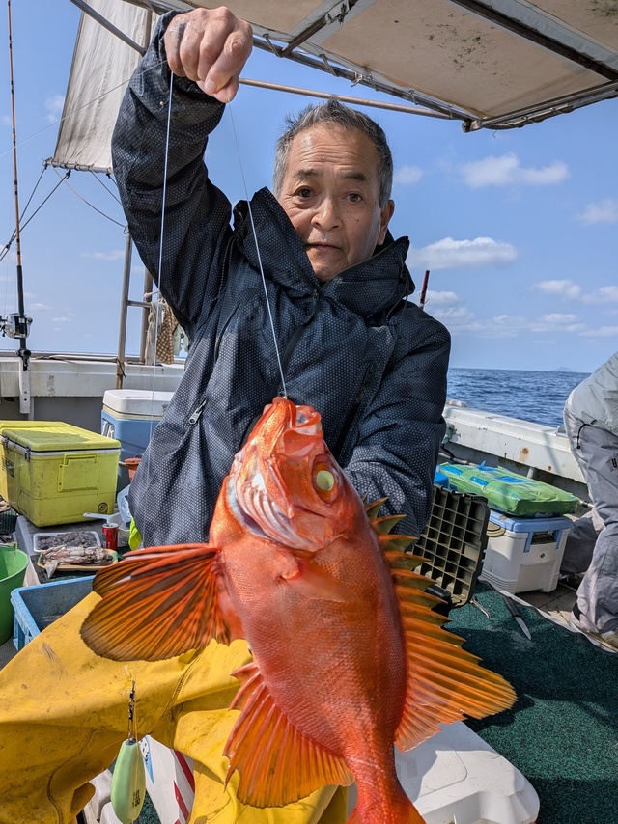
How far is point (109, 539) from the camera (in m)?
2.417
